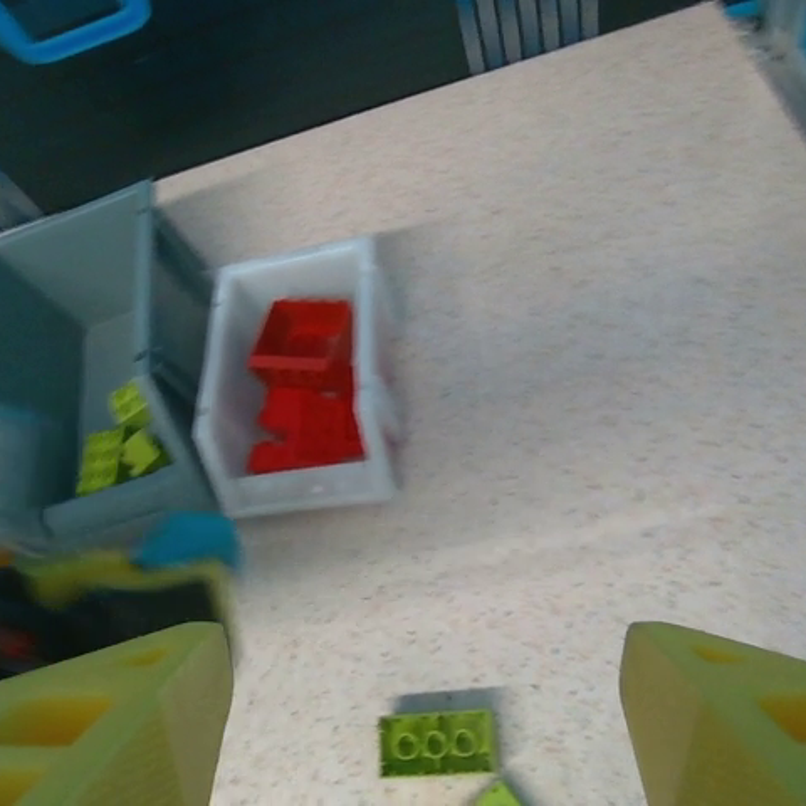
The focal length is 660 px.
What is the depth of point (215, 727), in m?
0.088
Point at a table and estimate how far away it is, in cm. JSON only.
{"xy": [628, 422], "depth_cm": 43.5}
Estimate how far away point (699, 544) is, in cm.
38.8
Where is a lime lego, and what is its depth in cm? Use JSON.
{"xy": [437, 741], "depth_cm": 35.9}
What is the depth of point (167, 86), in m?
0.616
